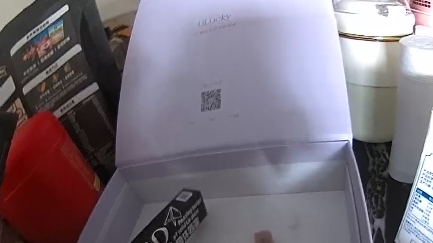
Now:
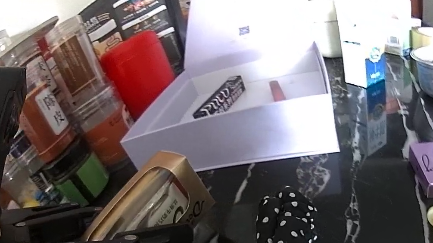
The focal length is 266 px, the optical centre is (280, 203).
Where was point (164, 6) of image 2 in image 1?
[79, 46]
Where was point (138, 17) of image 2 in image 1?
[44, 70]
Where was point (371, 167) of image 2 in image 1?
out of view
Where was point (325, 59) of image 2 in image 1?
[353, 142]
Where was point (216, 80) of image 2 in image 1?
[167, 187]
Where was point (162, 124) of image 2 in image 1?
out of view
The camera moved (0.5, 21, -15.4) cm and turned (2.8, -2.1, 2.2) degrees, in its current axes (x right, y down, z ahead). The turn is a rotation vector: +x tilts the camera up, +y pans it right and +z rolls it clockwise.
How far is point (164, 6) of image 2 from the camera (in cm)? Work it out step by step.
In image 1: (79, 46)
Lens distortion: too large to triangulate
Depth ≈ 34.5 cm
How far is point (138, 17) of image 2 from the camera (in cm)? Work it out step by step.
In image 1: (44, 70)
Lens distortion: too large to triangulate
Depth ≈ 33.9 cm
